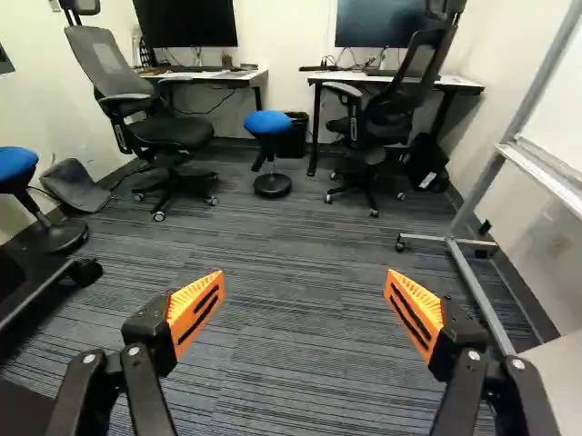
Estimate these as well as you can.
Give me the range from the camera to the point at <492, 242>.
About 128.3 centimeters.
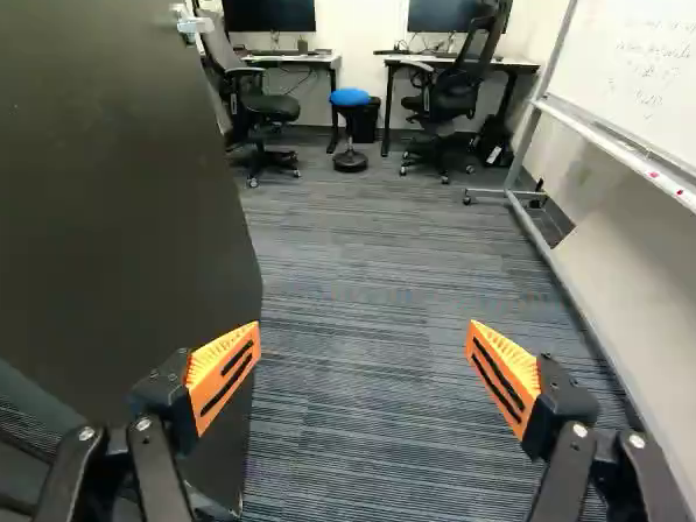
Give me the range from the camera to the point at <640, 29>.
About 90.6 centimeters.
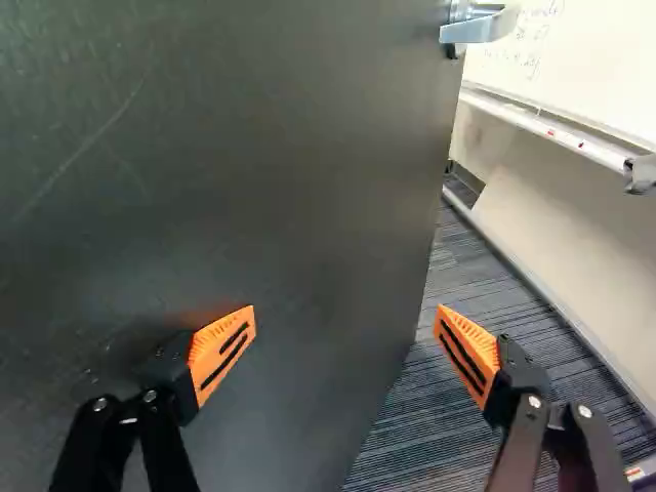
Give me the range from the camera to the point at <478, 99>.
About 105.6 centimeters.
